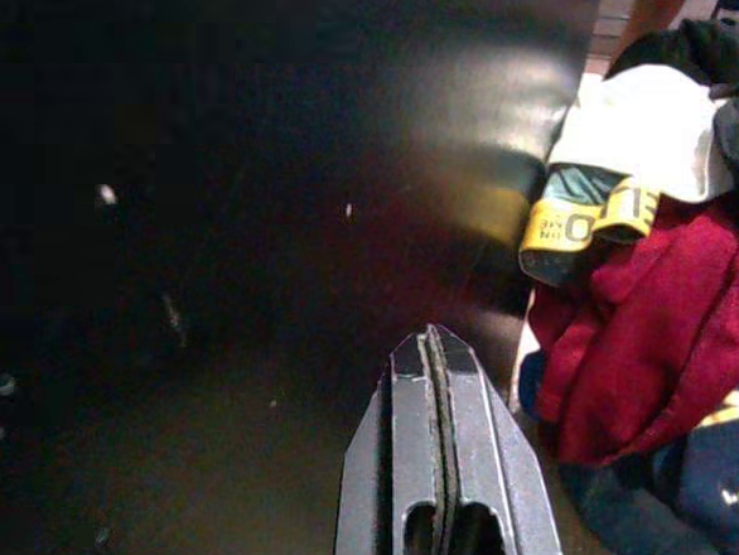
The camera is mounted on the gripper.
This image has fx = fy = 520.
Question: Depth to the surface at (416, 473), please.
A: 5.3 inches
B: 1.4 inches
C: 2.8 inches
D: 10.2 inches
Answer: C

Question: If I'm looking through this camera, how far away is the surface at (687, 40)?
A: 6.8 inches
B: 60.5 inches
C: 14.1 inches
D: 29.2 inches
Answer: C

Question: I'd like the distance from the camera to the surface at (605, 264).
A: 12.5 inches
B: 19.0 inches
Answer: A

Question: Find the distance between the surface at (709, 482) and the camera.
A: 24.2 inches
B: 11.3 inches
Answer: B

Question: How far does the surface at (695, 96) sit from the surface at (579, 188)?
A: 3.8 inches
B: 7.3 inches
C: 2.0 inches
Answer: A

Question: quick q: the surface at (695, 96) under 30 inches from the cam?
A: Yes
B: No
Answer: A

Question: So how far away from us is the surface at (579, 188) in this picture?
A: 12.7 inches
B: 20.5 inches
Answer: A

